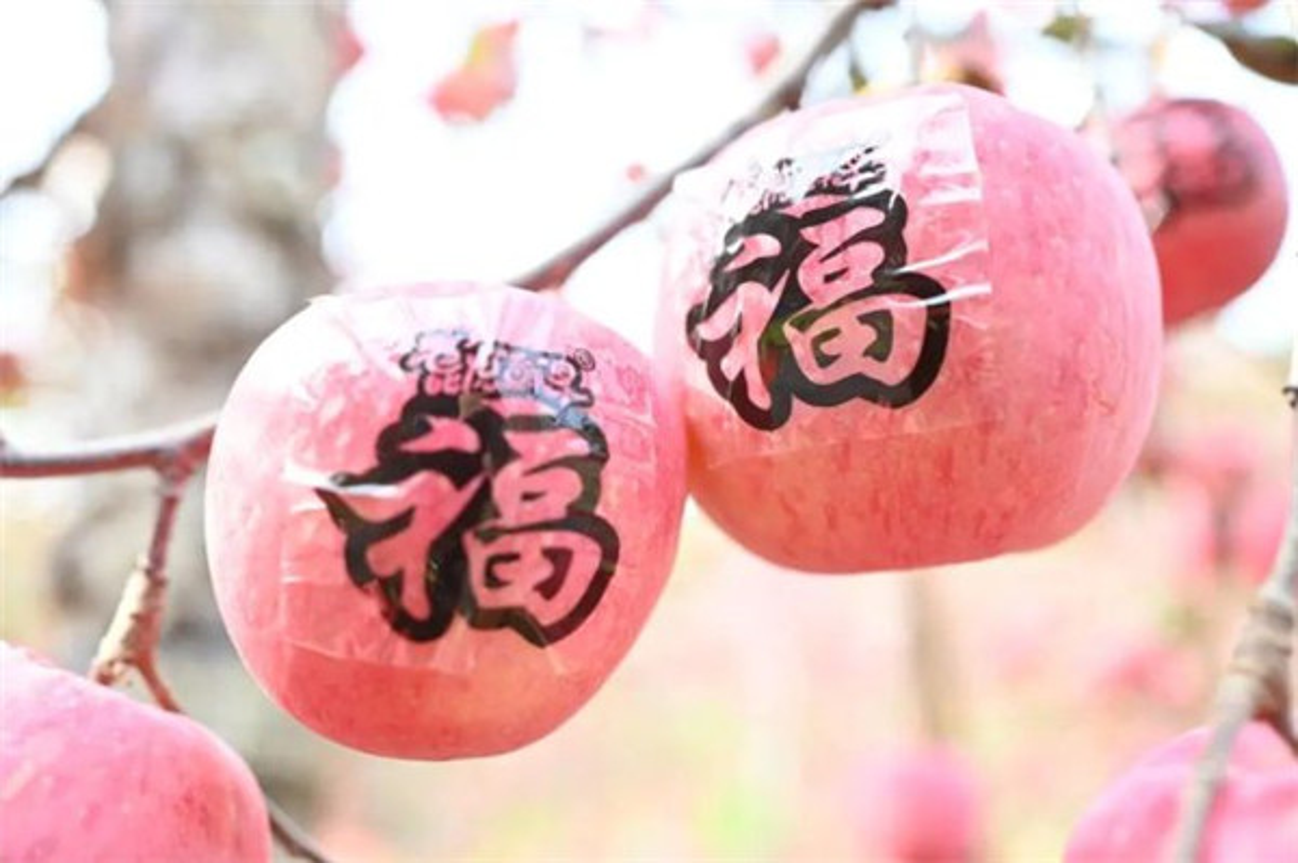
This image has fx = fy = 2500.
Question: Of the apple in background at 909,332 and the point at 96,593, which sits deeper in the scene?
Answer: point at 96,593

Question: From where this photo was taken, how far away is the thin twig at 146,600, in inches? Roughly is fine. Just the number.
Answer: 19

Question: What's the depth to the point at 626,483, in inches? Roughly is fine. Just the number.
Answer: 16

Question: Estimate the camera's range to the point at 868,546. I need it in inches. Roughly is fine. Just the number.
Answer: 17

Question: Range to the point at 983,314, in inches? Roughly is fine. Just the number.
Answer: 16

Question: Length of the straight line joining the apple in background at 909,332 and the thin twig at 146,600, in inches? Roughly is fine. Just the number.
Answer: 6

